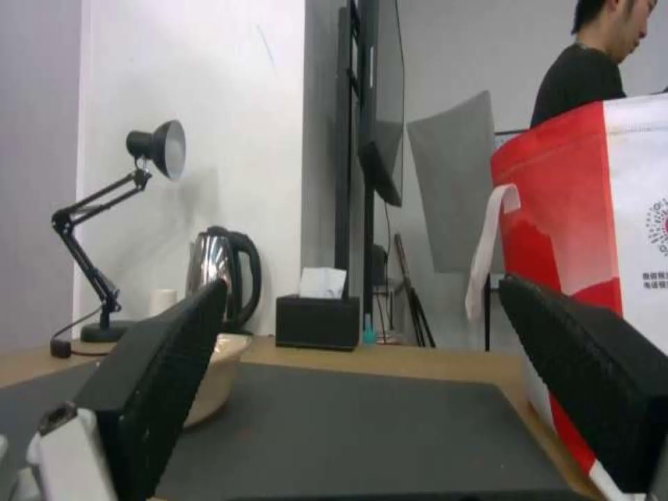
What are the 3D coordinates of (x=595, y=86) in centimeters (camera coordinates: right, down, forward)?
(75.4, -36.6, 98.0)

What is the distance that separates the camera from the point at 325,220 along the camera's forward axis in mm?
1136

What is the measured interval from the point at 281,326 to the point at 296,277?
0.489ft

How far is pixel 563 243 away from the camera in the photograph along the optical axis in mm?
321

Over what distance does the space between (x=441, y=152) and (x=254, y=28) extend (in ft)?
3.451

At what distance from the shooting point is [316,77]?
3.459 feet

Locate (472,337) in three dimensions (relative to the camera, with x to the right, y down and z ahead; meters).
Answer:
(1.177, 0.541, 2.951)

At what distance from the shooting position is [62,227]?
34.45 inches

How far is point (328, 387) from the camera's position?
0.564 m

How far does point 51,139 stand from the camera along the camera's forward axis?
1.077 m

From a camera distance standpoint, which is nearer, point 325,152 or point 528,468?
point 528,468

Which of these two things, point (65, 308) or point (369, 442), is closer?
point (369, 442)

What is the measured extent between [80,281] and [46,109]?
42.5 cm

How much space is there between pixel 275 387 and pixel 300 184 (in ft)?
1.678

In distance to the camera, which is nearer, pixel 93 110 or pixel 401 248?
pixel 93 110

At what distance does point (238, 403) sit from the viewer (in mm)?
487

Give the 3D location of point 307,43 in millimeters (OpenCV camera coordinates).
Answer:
(-85, -458, 981)

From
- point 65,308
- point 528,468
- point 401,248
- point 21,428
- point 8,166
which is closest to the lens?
point 528,468

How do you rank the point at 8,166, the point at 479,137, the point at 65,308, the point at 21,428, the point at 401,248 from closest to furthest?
the point at 21,428 < the point at 8,166 < the point at 65,308 < the point at 479,137 < the point at 401,248

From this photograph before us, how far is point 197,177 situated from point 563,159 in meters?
0.979

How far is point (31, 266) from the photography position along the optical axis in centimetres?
104.1

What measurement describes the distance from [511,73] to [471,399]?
9.942 feet

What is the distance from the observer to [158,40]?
1.087 metres
